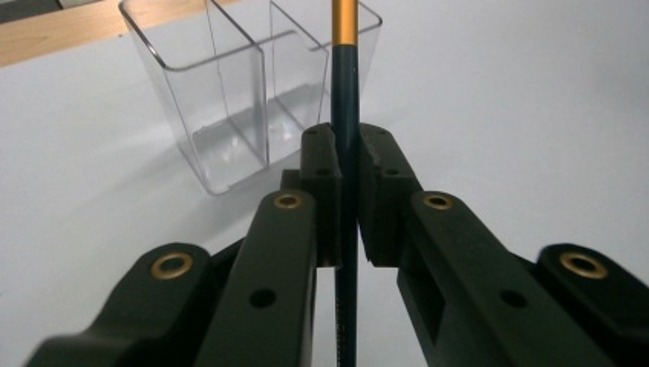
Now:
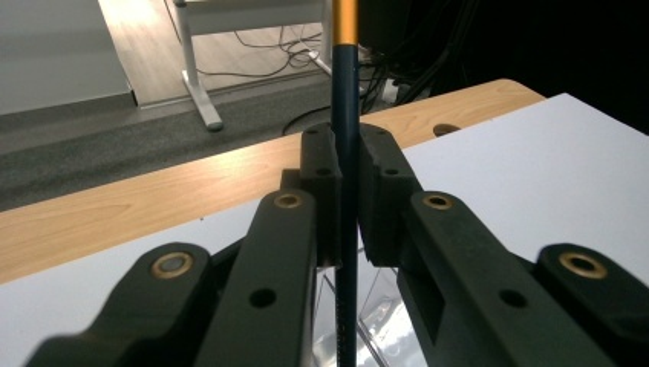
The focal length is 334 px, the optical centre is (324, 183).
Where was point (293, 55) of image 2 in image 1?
out of view
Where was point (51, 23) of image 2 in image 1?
out of view
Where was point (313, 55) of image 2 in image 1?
out of view
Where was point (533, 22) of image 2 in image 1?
out of view
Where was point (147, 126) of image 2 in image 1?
hidden
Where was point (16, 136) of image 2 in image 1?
out of view
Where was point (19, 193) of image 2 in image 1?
out of view
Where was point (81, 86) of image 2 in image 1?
out of view
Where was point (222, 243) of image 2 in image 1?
[143, 53]
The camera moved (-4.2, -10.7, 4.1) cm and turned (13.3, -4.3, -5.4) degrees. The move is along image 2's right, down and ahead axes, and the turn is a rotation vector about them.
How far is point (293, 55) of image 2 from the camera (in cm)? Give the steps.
In image 1: out of view, so can't triangulate
Estimated depth ≈ 204.6 cm
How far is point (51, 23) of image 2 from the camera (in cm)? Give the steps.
In image 1: out of view, so can't triangulate
Estimated depth ≈ 122.0 cm
